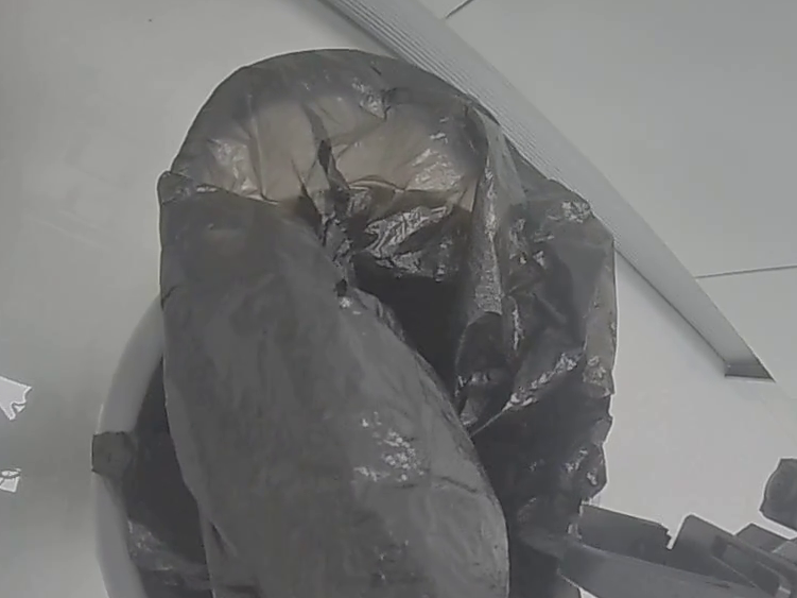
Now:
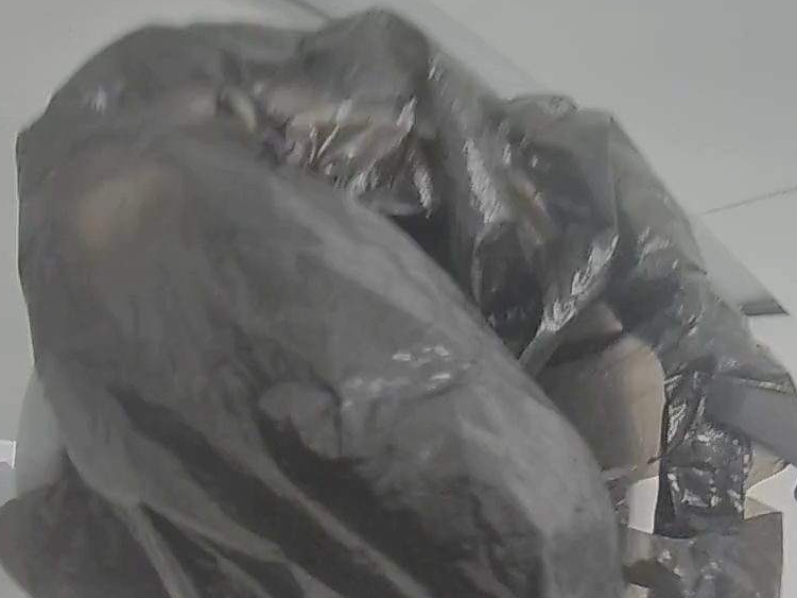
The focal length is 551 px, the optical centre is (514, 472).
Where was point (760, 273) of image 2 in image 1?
[747, 337]
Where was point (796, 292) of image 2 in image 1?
[780, 360]
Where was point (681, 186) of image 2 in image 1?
[682, 250]
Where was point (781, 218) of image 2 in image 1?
[771, 291]
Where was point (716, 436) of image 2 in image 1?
moved
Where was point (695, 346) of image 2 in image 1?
moved
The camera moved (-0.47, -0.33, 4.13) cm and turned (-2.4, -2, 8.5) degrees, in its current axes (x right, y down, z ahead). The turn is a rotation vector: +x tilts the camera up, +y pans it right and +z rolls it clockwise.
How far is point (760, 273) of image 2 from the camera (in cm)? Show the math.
In image 1: (747, 337)
Lens distortion: too large to triangulate
Depth by eye ≈ 65.3 cm
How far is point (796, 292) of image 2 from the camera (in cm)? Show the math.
In image 1: (780, 360)
Lens distortion: too large to triangulate
Depth by eye ≈ 68.7 cm
